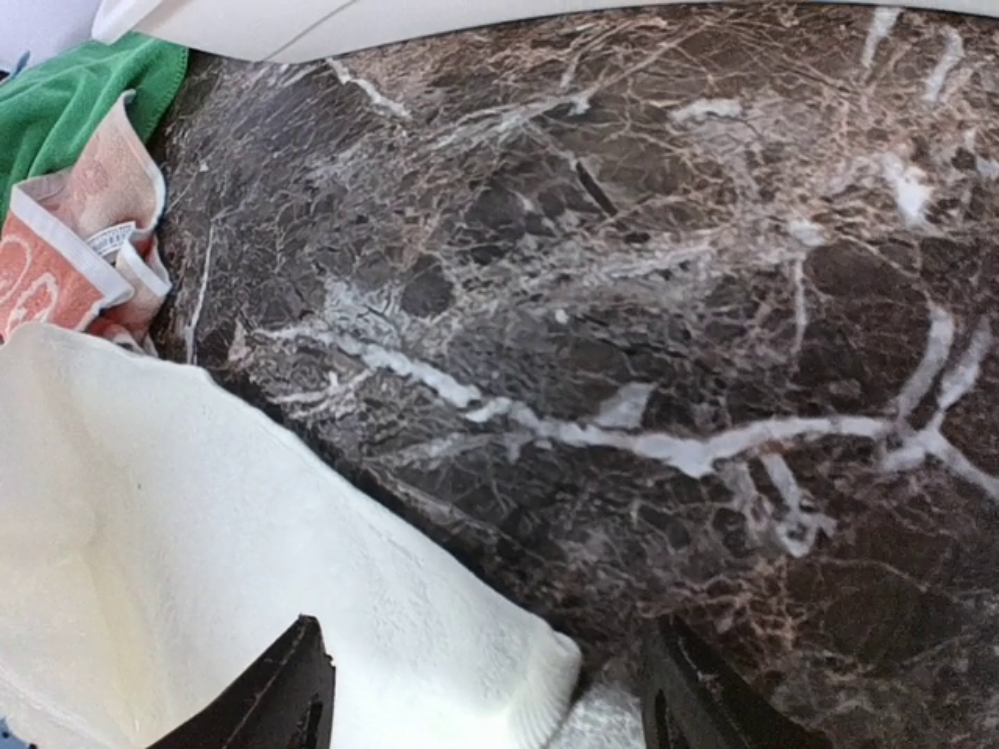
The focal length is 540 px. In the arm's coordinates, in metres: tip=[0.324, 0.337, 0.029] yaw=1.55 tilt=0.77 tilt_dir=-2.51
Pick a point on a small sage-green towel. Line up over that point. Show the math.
Small sage-green towel: pixel (56, 102)
Where the gripper would land: (531, 620)
Gap right in the image ≈ -0.294 m
Gap up in the image ≈ 0.248 m
Image right, in the arm's axes = (cos(yaw), sin(yaw)) = (cos(1.55), sin(1.55)) = (0.021, 1.000)
Image up, in the arm's axes = (-sin(yaw), cos(yaw)) = (-1.000, 0.021)
Move = gap right * image right + gap up * image up = -0.294 * (0.021, 1.000) + 0.248 * (-1.000, 0.021) = (-0.254, -0.289) m
Target = tip + move = (0.324, 0.337) + (-0.254, -0.289) = (0.070, 0.048) m
Distance to move = sqrt((-0.254)^2 + (-0.289)^2) = 0.385 m
Lined up already (within 0.02 m)? 0.385 >= 0.02, so no
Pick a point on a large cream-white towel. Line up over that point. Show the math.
Large cream-white towel: pixel (172, 529)
Where the gripper would land: (531, 620)
Gap right in the image ≈ -0.142 m
Gap up in the image ≈ 0.005 m
Image right, in the arm's axes = (cos(yaw), sin(yaw)) = (cos(1.55), sin(1.55)) = (0.021, 1.000)
Image up, in the arm's axes = (-sin(yaw), cos(yaw)) = (-1.000, 0.021)
Move = gap right * image right + gap up * image up = -0.142 * (0.021, 1.000) + 0.005 * (-1.000, 0.021) = (-0.008, -0.142) m
Target = tip + move = (0.324, 0.337) + (-0.008, -0.142) = (0.316, 0.195) m
Distance to move = sqrt((-0.008)^2 + (-0.142)^2) = 0.142 m
Lined up already (within 0.02 m)? 0.142 >= 0.02, so no
